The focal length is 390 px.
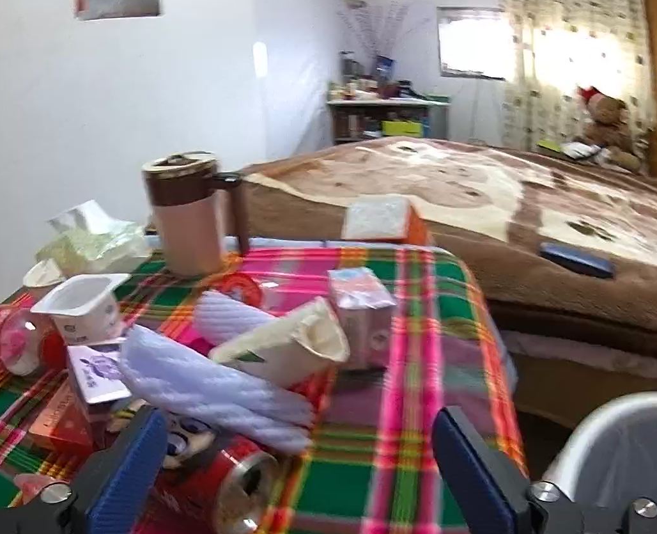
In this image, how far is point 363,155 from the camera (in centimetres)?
134.1

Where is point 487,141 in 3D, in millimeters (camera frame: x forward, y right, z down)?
(2429, 1080, -862)

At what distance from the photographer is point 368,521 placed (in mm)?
165

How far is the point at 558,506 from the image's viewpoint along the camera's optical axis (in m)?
0.061

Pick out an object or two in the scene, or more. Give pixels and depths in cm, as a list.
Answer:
- rolled white cloth (215, 391): 17.0 cm
- brown-lidded mug (190, 219): 39.9 cm

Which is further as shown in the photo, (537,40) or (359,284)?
(537,40)

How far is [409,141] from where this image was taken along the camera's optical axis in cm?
176.9

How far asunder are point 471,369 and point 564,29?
2.643 meters

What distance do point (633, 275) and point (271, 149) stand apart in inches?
73.82

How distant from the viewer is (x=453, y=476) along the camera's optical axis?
0.089m

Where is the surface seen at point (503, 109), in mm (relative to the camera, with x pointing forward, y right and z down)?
(2300, 1168, -1064)

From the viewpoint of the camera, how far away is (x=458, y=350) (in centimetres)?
28.9

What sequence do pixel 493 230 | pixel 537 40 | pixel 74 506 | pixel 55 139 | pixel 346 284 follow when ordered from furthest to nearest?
pixel 537 40 → pixel 55 139 → pixel 493 230 → pixel 346 284 → pixel 74 506

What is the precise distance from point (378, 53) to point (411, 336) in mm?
2770

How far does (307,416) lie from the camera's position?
208 mm

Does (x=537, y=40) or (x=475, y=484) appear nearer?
(x=475, y=484)

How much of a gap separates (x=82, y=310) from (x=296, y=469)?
167mm

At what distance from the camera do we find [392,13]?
7.800ft
